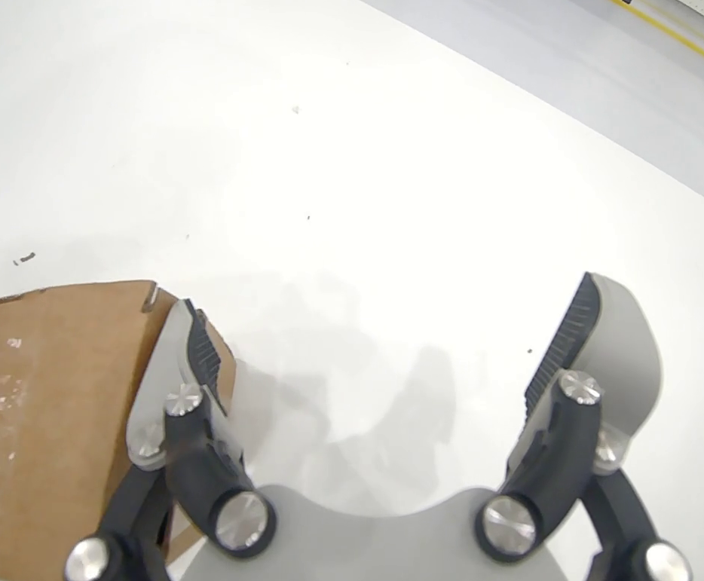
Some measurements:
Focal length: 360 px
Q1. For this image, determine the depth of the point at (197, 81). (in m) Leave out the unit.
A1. 0.290

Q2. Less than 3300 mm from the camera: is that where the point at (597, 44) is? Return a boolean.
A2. True

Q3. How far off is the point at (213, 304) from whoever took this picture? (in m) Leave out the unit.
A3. 0.216

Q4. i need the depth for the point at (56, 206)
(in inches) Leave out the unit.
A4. 8.9

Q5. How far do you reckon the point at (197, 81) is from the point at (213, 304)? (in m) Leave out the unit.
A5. 0.199

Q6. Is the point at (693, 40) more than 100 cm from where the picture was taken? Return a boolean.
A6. True

